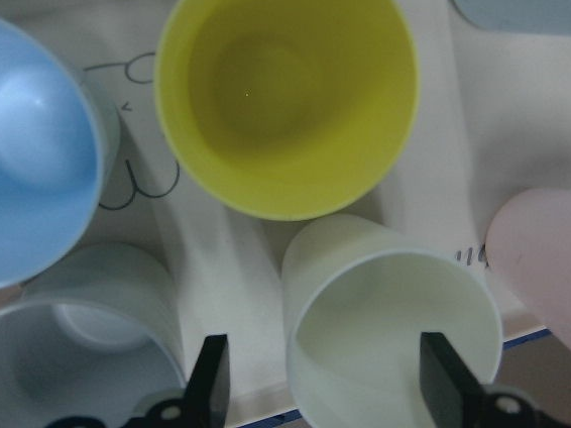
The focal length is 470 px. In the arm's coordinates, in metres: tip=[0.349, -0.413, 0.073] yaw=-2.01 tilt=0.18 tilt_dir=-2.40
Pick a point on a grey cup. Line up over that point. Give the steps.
Grey cup: pixel (73, 337)
Going straight down, the gripper lands at: (287, 275)
Error right in the image: about -0.103 m
Error up in the image: about -0.021 m
Image right, in the arm's axes = (cos(yaw), sin(yaw)) = (cos(-2.01), sin(-2.01)) = (-0.425, -0.905)
Image up, in the arm's axes = (-sin(yaw), cos(yaw)) = (0.905, -0.425)
Move = error right * image right + error up * image up = -0.103 * (-0.425, -0.905) + (-0.021) * (0.905, -0.425) = (0.025, 0.102) m
Goal = tip + move = (0.349, -0.413) + (0.025, 0.102) = (0.374, -0.311) m
Distance to move = sqrt(0.025^2 + 0.102^2) = 0.105 m
Lined up before moving (within 0.02 m)? 0.105 >= 0.02, so no
